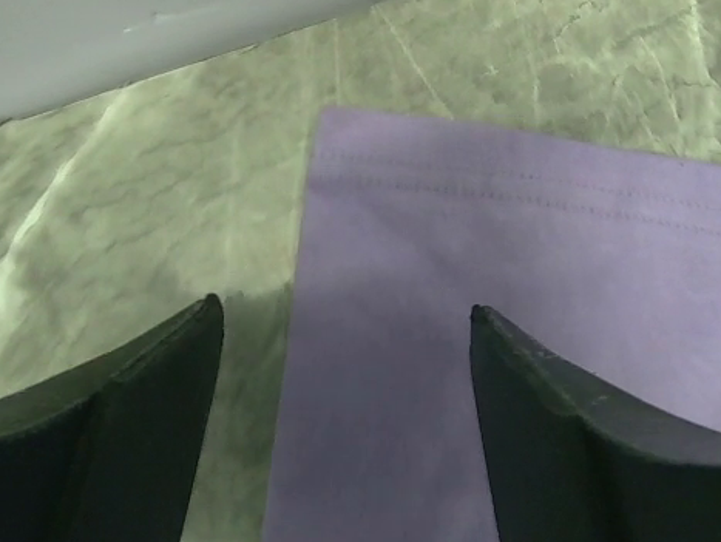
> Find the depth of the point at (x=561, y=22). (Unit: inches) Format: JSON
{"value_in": 6.4}
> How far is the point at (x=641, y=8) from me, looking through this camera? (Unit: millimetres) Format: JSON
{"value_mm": 163}
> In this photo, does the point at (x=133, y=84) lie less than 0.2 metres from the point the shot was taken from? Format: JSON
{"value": true}
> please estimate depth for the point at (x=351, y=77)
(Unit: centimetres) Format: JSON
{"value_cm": 16.2}
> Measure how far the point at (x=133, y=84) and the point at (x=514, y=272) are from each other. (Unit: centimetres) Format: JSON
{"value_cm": 11.5}
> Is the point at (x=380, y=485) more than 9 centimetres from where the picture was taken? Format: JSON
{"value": true}
